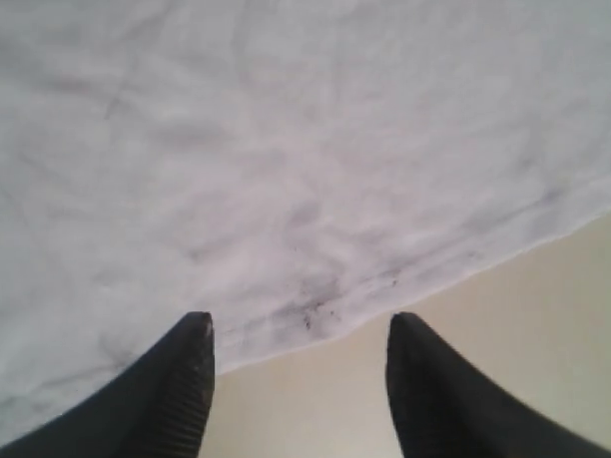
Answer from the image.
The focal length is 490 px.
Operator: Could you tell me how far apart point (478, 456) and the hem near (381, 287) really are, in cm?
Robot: It's about 19.4 cm.
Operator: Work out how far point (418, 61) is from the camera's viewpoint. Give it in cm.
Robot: 23.0 cm.
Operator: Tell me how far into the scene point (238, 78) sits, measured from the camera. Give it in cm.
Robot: It's roughly 22.8 cm from the lens.
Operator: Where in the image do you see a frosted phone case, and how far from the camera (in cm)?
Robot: The camera can't see the frosted phone case from here.
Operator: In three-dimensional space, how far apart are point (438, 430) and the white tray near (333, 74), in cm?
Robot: There isn't a white tray in this view.
